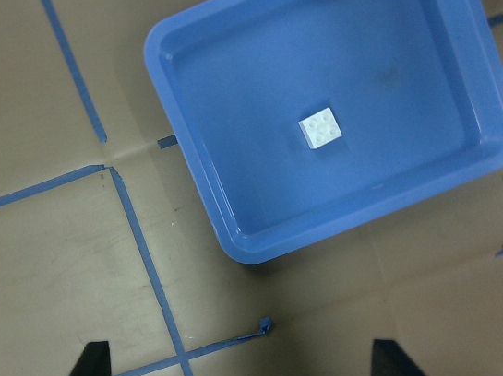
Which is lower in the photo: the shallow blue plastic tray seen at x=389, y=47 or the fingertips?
the fingertips
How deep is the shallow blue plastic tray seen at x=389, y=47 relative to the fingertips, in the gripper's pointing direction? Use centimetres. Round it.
32 cm
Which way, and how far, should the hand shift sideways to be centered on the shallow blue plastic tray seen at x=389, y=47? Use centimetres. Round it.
18 cm to the right
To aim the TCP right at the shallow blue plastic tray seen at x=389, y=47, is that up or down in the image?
up
